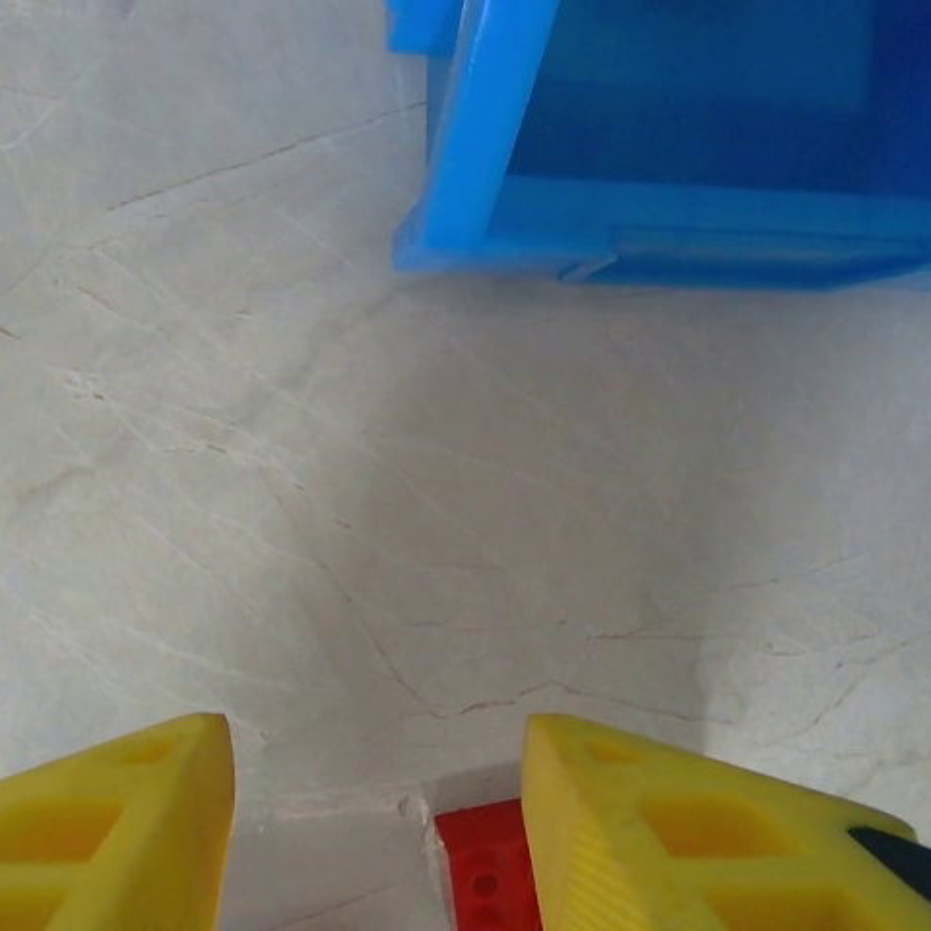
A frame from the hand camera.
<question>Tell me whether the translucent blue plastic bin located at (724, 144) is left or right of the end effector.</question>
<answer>right</answer>
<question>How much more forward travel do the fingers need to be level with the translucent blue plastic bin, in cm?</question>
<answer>15.9</answer>
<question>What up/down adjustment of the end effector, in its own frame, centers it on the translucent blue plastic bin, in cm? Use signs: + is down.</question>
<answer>-6.1</answer>
